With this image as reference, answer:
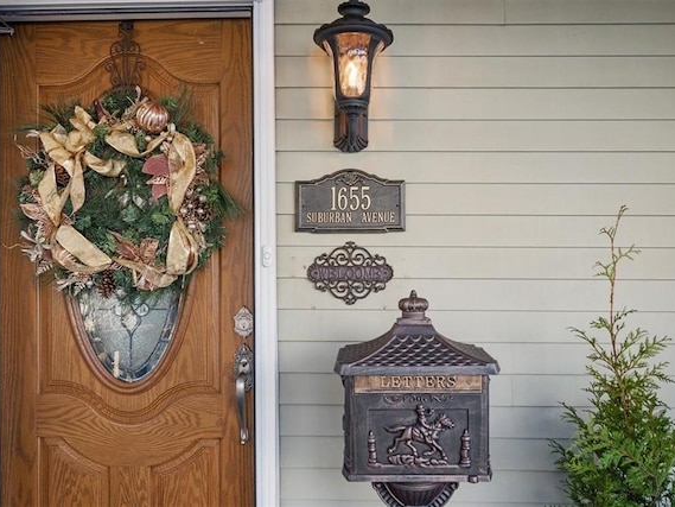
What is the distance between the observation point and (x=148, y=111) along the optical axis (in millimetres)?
1751

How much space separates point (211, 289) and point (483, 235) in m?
0.94

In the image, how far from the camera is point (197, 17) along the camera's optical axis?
184 centimetres

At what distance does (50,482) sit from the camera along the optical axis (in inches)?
72.8

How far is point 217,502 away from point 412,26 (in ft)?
5.72

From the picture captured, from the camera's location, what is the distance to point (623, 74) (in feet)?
5.78

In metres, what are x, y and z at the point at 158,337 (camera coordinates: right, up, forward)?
(-0.62, -0.29, 1.84)

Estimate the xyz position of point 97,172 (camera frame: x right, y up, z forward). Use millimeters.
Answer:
(-780, 263, 1745)

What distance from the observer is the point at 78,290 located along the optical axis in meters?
1.80

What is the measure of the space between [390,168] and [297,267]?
458 mm

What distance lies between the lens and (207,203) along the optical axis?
69.3 inches

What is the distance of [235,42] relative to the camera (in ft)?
6.08

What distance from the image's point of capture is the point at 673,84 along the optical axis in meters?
1.75

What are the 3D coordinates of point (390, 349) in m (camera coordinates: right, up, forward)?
(0.15, -0.26, 1.44)

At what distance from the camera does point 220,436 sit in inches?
71.8

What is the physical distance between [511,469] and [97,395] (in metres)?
1.43

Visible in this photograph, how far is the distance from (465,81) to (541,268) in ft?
2.23

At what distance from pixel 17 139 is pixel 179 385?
1.03m
